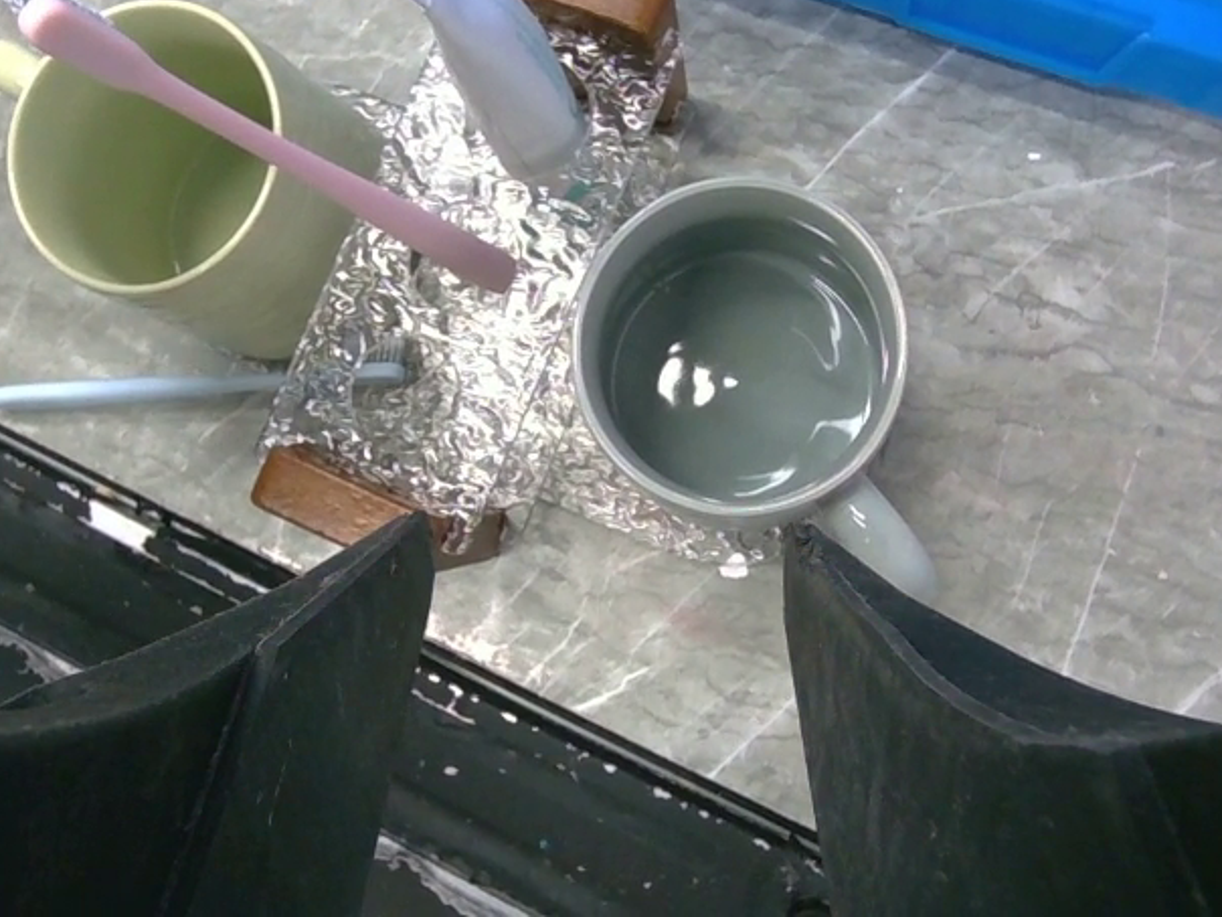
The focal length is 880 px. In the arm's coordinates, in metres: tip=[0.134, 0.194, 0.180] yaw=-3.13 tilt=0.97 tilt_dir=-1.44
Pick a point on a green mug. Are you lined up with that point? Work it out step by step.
Green mug: at (162, 217)
Where the gripper would land if lowered vertically: (677, 526)
Error right in the image: about -0.203 m
Error up in the image: about 0.114 m
Image right, in the arm's axes = (cos(yaw), sin(yaw)) = (cos(-3.13), sin(-3.13)) = (-1.000, -0.012)
Image up, in the arm's axes = (-sin(yaw), cos(yaw)) = (0.012, -1.000)
Move = error right * image right + error up * image up = -0.203 * (-1.000, -0.012) + 0.114 * (0.012, -1.000) = (0.204, -0.112) m
Target = tip + move = (0.134, 0.194) + (0.204, -0.112) = (0.338, 0.082) m
Distance to move = sqrt(0.204^2 + (-0.112)^2) = 0.233 m
Lined up (within 0.02 m)? 0.233 >= 0.02, so no
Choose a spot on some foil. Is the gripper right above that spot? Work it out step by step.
Foil: at (472, 442)
Where the gripper would land if lowered vertically: (677, 526)
Error right in the image: about -0.063 m
Error up in the image: about 0.025 m
Image right, in the arm's axes = (cos(yaw), sin(yaw)) = (cos(-3.13), sin(-3.13)) = (-1.000, -0.012)
Image up, in the arm's axes = (-sin(yaw), cos(yaw)) = (0.012, -1.000)
Move = error right * image right + error up * image up = -0.063 * (-1.000, -0.012) + 0.025 * (0.012, -1.000) = (0.063, -0.024) m
Target = tip + move = (0.134, 0.194) + (0.063, -0.024) = (0.197, 0.170) m
Distance to move = sqrt(0.063^2 + (-0.024)^2) = 0.067 m
Lined up (within 0.02 m)? 0.067 >= 0.02, so no
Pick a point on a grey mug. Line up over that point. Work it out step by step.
Grey mug: at (741, 432)
Where the gripper would land if lowered vertically: (677, 526)
Error right in the image: about 0.014 m
Error up in the image: about 0.032 m
Image right, in the arm's axes = (cos(yaw), sin(yaw)) = (cos(-3.13), sin(-3.13)) = (-1.000, -0.012)
Image up, in the arm's axes = (-sin(yaw), cos(yaw)) = (0.012, -1.000)
Move = error right * image right + error up * image up = 0.014 * (-1.000, -0.012) + 0.032 * (0.012, -1.000) = (-0.014, -0.032) m
Target = tip + move = (0.134, 0.194) + (-0.014, -0.032) = (0.120, 0.162) m
Distance to move = sqrt((-0.014)^2 + (-0.032)^2) = 0.035 m
Lined up already (within 0.02 m)? 0.035 >= 0.02, so no
